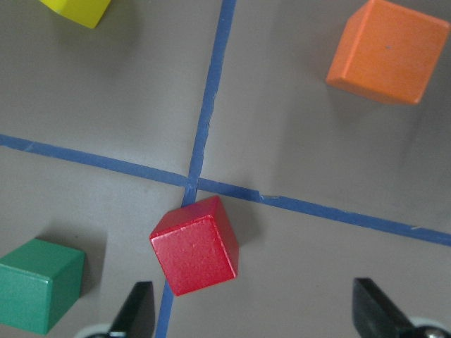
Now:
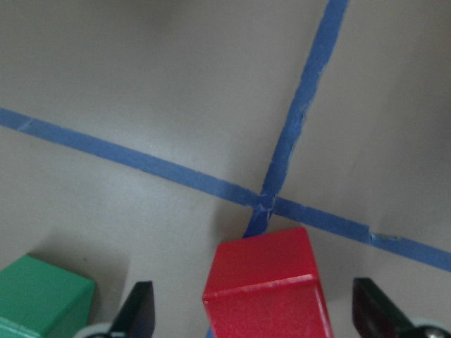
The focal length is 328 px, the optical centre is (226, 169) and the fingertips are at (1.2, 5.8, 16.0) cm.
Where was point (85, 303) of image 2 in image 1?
[79, 266]
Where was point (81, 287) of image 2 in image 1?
[75, 255]
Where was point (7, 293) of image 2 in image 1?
[24, 259]
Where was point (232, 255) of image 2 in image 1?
[171, 216]
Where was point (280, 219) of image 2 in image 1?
[203, 192]
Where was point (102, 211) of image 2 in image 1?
[85, 201]
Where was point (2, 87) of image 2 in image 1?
[12, 123]
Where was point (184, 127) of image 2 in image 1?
[134, 138]
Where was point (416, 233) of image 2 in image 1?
[288, 192]
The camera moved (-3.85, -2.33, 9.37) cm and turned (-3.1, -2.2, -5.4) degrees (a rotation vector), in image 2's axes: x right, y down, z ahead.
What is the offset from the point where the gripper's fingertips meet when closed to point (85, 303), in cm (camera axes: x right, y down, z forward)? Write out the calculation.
Same point in image 1: (79, 266)
Lens distortion: small
Corrected for the turn = (79, 266) rotated by (3.1, 2.2, 5.4) degrees = (88, 232)
Disparity in y = 232 - 303 = -71 px
Pixels from centre = 232 - 169 = 63 px
Depth = (focal length * move down - pixels from centre * move ahead) / disparity = (328 * (-2.33) - 63 * 9.37) / (-71) = (-764.24 - 590.31) / (-71) = -1354.55 / (-71) = 19.1 cm
Right of the camera = (x - centre x) * depth / focal length = (85 - 226) * 19.1 / 328 = -8.2 cm
Down from the camera = (y - centre y) * depth / focal length = (303 - 169) * 19.1 / 328 = 7.8 cm
Offset = (right, down, depth) - fingertips = (-8.2, 7.8, 19.1) - (1.2, 5.8, 16.0) = (-9.4, 2.0, 3.1) cm
Between the fingers? no
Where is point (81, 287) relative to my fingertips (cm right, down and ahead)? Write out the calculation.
Same point in image 1: (75, 255)
Lens distortion: small
Corrected for the turn = (75, 255) rotated by (3.1, 2.2, 5.4) degrees = (85, 222)
Disparity in y = 222 - 287 = -65 px
Pixels from centre = 222 - 169 = 53 px
Depth = (focal length * move down - pixels from centre * move ahead) / disparity = (328 * (-2.33) - 53 * 9.37) / (-65) = (-764.24 - 496.61) / (-65) = -1260.85 / (-65) = 19.4 cm
Right of the camera = (x - centre x) * depth / focal length = (81 - 226) * 19.4 / 328 = -8.6 cm
Down from the camera = (y - centre y) * depth / focal length = (287 - 169) * 19.4 / 328 = 7.0 cm
Offset = (right, down, depth) - fingertips = (-8.6, 7.0, 19.4) - (1.2, 5.8, 16.0) = (-9.8, 1.2, 3.4) cm
Between the fingers? no
